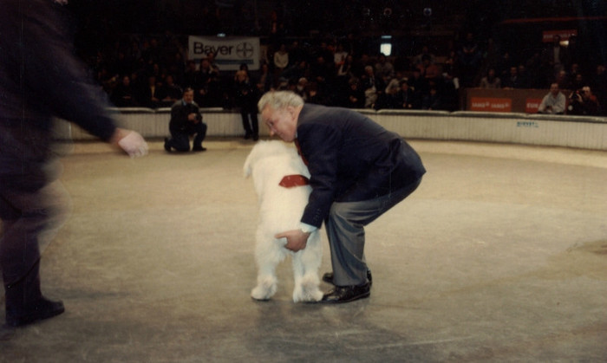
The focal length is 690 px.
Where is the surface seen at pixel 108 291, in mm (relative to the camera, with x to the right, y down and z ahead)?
(-1520, 860, 5375)

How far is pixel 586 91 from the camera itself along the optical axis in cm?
1480

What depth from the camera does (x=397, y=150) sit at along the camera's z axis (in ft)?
16.4

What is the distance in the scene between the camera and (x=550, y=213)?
8.17 m

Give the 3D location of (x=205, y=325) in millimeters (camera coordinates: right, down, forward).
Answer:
(-666, 975, 4660)

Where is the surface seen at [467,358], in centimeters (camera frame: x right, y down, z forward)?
(98, 106, 411)

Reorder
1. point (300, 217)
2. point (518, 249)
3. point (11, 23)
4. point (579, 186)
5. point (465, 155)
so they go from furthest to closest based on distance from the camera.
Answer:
point (465, 155) → point (579, 186) → point (518, 249) → point (300, 217) → point (11, 23)

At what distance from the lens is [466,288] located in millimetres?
5469

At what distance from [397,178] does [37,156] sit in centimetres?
247

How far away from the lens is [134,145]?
3.94m

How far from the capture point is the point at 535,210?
27.3ft

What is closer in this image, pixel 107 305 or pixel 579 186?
pixel 107 305

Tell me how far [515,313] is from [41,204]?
10.9ft

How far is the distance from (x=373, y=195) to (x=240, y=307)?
1269 millimetres

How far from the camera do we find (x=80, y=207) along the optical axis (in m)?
8.51

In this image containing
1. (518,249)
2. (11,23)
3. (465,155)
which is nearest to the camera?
(11,23)

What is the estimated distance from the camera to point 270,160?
16.7ft

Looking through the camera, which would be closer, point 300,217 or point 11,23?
point 11,23

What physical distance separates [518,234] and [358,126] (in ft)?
10.1

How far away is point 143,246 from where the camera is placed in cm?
671

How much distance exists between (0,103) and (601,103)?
15839 mm

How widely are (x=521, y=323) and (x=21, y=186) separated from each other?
11.2 feet

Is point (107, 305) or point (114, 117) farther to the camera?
point (107, 305)
